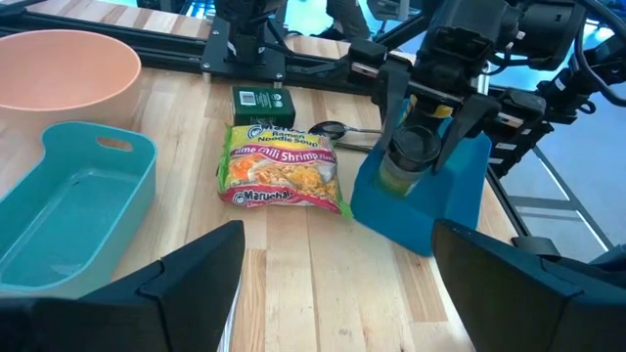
> Assess if the surface at (538, 308) is at a larger distance from the camera than the lime chili shrimp ramen packet at (281, 175).
Options: No | Yes
No
> Depth of the surface at (120, 95) from the viewer?
Options: 48.6 cm | 31.7 cm | 74.6 cm
31.7 cm
> Judging by depth only, is the surface at (152, 225) nearer to the viewer than the small green box at (261, 100)?
Options: No | Yes
Yes
> Now find how far the surface at (291, 51) is from the lid at (416, 147).
Options: 35.5 cm | 18.8 cm | 5.3 cm | 10.0 cm
35.5 cm
> please estimate depth for the lid at (416, 147)
Options: 28.3 cm | 51.6 cm | 8.5 cm | 15.5 cm
28.3 cm
> The surface at (514, 149) vs the surface at (316, 274): is the first one nearer the camera?
Options: Yes | No
No
> How far is the surface at (291, 51) from me, looking through this camera?
Options: 94.1 cm | 55.0 cm
55.0 cm
